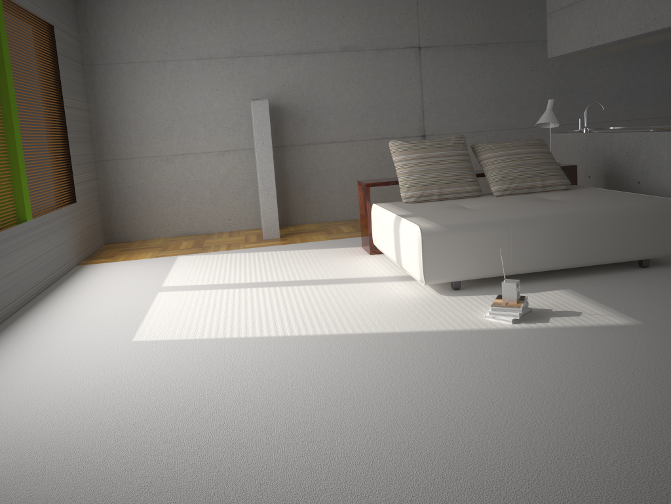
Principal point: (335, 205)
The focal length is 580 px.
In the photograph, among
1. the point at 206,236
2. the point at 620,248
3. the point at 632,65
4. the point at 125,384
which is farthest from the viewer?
the point at 632,65

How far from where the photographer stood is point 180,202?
777 cm

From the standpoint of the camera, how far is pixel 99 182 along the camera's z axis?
7.57m

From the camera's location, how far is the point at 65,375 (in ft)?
10.7

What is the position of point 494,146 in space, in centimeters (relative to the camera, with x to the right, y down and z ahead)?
(158, -59, 577)

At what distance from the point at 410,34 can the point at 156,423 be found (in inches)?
260

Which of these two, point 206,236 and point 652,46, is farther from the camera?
point 652,46

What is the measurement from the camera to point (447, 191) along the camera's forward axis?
546 centimetres

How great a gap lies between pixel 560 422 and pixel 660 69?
7.96 m

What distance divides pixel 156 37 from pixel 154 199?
6.90 feet

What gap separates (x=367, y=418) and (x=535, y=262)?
2.31 m

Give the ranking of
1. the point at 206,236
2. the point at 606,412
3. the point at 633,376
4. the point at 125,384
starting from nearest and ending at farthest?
1. the point at 606,412
2. the point at 633,376
3. the point at 125,384
4. the point at 206,236

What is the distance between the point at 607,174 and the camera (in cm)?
640

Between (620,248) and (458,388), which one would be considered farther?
(620,248)

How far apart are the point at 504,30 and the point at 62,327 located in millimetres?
6820

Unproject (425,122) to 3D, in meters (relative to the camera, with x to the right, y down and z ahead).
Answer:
(1.27, -1.17, 8.17)

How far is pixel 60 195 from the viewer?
6701 millimetres

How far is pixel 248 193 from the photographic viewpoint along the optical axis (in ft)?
25.9

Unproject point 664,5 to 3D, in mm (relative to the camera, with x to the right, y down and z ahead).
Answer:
(3028, -1840, 5337)

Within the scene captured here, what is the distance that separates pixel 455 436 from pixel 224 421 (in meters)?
1.01

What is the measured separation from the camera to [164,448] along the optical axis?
239cm

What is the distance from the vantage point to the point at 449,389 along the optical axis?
273 cm

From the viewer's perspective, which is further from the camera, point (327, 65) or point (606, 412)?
point (327, 65)
